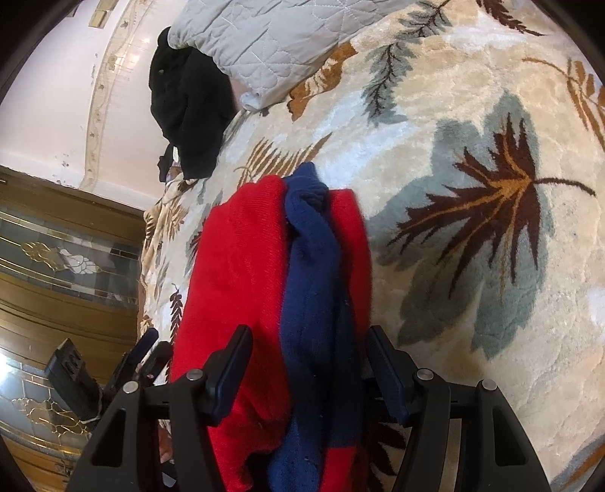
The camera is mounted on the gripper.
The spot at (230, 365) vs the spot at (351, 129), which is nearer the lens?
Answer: the spot at (230, 365)
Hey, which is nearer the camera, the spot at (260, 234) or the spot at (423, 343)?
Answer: the spot at (423, 343)
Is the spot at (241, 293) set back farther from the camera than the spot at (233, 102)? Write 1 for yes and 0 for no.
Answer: 0
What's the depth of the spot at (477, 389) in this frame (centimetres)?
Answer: 6.0 cm
